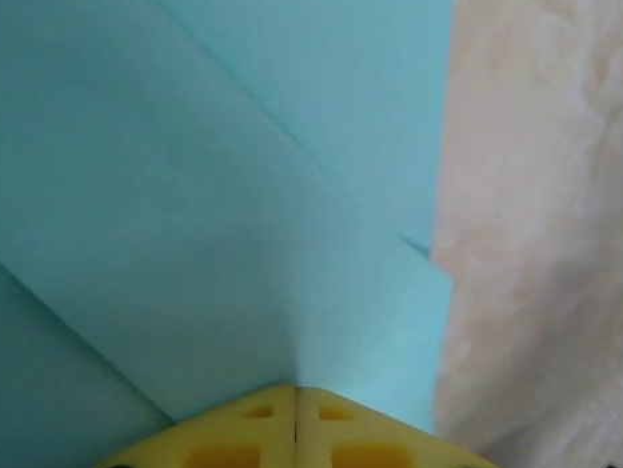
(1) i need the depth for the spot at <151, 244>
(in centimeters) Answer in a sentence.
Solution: The spot at <151, 244> has a depth from the camera of 6.5 cm.
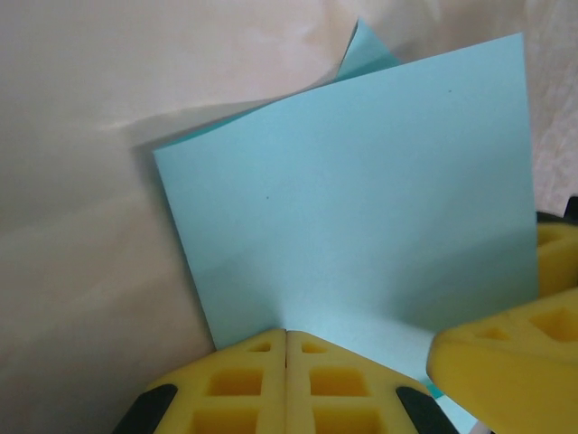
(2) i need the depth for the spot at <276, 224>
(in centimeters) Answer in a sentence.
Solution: The spot at <276, 224> has a depth from the camera of 8.1 cm.
